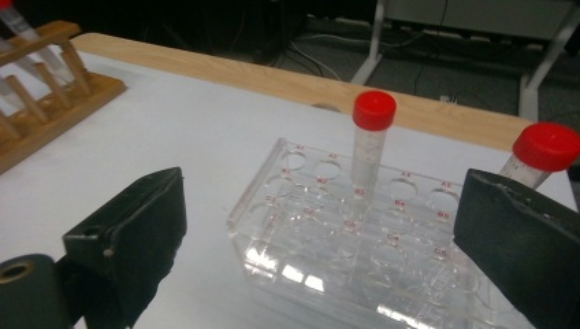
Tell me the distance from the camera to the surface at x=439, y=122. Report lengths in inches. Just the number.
14.2

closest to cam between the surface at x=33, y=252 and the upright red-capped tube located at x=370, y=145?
upright red-capped tube located at x=370, y=145

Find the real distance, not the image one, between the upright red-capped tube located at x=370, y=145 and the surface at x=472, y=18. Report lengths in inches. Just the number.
61.4

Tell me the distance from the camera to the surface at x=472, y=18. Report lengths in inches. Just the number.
52.6

